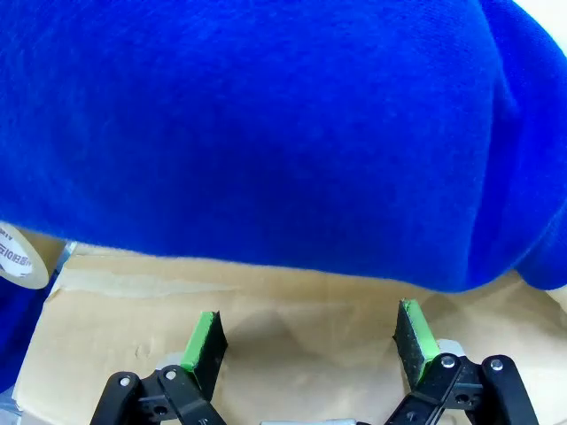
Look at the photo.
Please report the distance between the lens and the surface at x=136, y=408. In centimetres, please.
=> About 9.1 centimetres.
